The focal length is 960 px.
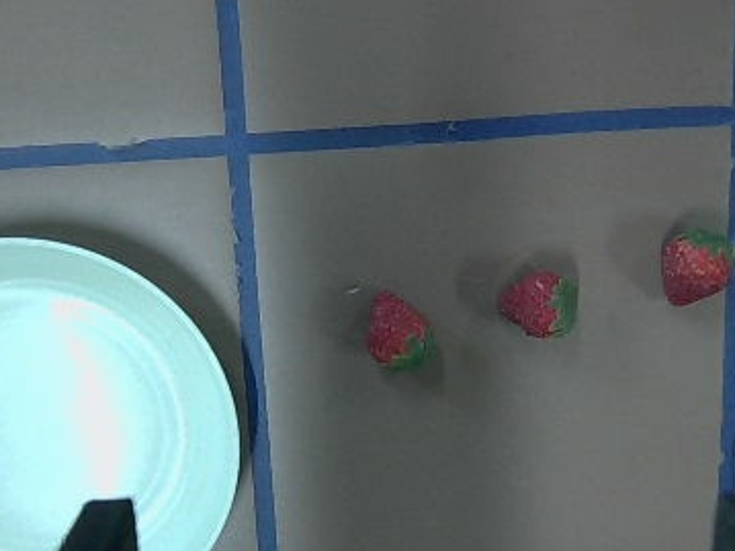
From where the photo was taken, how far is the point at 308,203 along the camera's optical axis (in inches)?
17.97

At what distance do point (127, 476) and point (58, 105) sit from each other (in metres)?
0.182

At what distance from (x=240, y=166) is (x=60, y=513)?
0.195 m

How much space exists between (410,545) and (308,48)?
25.5 cm

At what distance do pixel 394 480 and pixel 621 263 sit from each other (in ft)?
0.516

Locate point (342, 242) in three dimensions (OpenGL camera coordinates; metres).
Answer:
(-0.012, 0.016, -0.461)

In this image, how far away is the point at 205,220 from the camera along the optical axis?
17.90 inches

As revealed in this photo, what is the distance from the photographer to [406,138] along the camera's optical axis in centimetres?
45.3

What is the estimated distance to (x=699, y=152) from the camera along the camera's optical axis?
46.3cm

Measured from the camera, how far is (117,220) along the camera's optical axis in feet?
1.484

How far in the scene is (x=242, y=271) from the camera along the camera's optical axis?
1.512ft

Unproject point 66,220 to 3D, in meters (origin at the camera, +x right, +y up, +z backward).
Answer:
(-0.142, 0.026, -0.451)

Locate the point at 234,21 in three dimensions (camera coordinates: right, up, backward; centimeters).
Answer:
(-6.1, 11.6, -43.9)

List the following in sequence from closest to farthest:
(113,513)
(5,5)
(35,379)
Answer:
(113,513), (5,5), (35,379)

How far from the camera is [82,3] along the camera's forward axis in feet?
1.421

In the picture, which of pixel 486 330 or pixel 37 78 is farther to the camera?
pixel 486 330

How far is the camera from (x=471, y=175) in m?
0.458

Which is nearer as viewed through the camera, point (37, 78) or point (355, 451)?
point (37, 78)

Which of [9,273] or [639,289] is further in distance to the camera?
[639,289]

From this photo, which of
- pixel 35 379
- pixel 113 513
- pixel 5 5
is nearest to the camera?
pixel 113 513

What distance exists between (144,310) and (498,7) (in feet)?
0.711

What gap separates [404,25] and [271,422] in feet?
0.665

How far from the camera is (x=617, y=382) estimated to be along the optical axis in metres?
0.483
